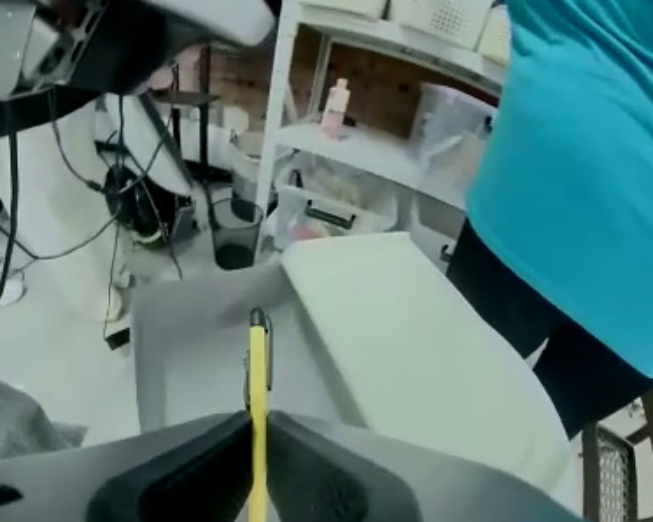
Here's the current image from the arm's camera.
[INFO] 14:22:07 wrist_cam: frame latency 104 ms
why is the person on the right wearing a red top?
It's turquoise, not red.
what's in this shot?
A gripper holds a thin yellow item with a dark tip over an open pale container, with a white shelf of bins behind and a person standing at the right.
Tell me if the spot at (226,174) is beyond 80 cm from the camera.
yep
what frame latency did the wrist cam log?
The wrist cam logged a frame latency of 104 ms.
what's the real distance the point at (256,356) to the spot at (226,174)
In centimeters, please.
172.1
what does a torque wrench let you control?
It lets you control how much torque you apply when tightening a fastener.
